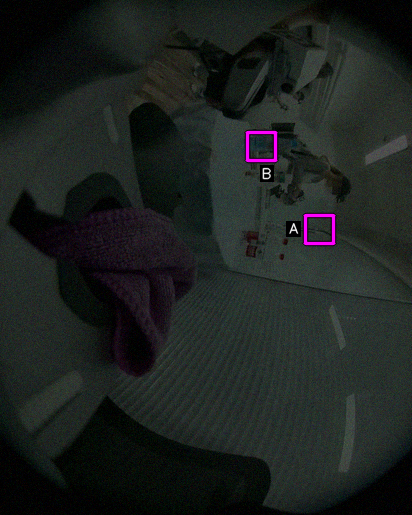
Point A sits 2.675m from the camera.
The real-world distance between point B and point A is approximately 3.648m.
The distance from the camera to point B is 0.384m.
